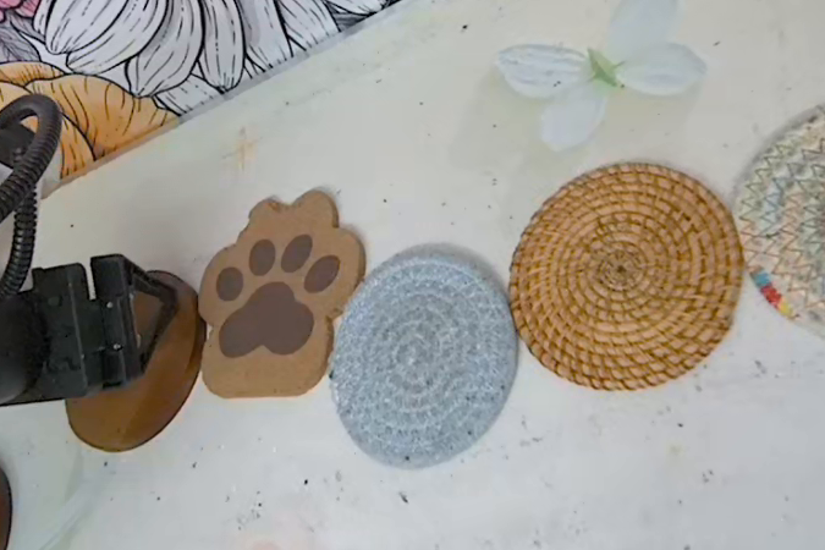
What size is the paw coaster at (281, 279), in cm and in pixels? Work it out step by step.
Real size ≈ 12.6 cm
Opposite edges: (236, 398), (316, 190)
Apparent size = sqrt((316 - 236)^2 + (398 - 190)^2) = 223 px
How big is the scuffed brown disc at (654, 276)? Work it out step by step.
Real size ≈ 10.5 cm
Opposite edges: (511, 276), (741, 276)
Apparent size = 741 - 511 = 230 px
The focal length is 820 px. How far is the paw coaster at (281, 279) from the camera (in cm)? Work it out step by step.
Distance from the camera = focal length * real size / apparent size = 820 * 12.6 / 223 = 46.3 cm
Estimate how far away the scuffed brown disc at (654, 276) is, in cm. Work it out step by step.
Distance from the camera = focal length * real size / apparent size = 820 * 10.5 / 230 = 37.4 cm
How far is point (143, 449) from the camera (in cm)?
49.6
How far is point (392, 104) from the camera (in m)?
0.522
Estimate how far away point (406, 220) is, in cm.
47.3
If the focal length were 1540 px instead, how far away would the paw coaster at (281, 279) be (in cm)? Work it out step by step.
Distance from the camera = focal length * real size / apparent size = 1540 * 12.6 / 223 = 87.0 cm
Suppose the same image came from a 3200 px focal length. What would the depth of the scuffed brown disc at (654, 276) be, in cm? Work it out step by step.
Distance from the camera = focal length * real size / apparent size = 3200 * 10.5 / 230 = 146.1 cm
